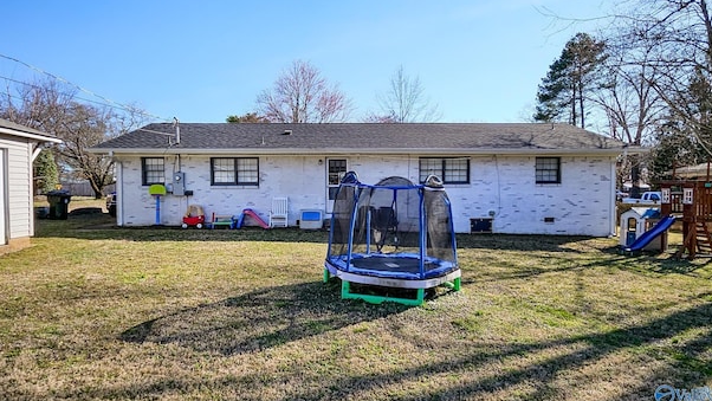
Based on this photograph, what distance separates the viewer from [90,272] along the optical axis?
19.8 ft

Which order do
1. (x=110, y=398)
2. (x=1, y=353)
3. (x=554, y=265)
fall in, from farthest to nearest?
(x=554, y=265), (x=1, y=353), (x=110, y=398)

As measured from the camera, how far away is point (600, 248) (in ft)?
30.1

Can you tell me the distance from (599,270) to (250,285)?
586 cm

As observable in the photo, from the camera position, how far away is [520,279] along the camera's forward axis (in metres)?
6.00

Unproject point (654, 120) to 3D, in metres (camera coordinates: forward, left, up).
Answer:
(13.23, -10.03, 2.71)

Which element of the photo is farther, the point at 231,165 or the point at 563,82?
the point at 563,82

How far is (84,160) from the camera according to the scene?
2417cm

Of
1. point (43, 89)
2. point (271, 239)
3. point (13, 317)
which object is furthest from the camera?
point (43, 89)

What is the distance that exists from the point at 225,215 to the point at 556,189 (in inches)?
395

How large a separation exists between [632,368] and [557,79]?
99.3 feet

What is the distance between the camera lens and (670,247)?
9130mm

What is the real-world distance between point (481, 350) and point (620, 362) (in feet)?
3.52

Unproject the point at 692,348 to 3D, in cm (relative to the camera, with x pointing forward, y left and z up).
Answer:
(353, -300, -132)

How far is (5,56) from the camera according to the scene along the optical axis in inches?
385

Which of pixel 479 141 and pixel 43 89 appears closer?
pixel 479 141

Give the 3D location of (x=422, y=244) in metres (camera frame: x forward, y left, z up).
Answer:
(4.75, -0.81, -0.53)

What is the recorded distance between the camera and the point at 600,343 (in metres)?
3.57

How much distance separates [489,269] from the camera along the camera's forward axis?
6.72 meters

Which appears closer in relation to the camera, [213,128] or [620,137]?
[213,128]

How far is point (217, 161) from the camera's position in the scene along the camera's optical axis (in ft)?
40.0

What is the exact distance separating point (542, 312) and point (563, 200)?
8.24 metres

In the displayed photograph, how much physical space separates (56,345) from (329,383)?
2480 mm
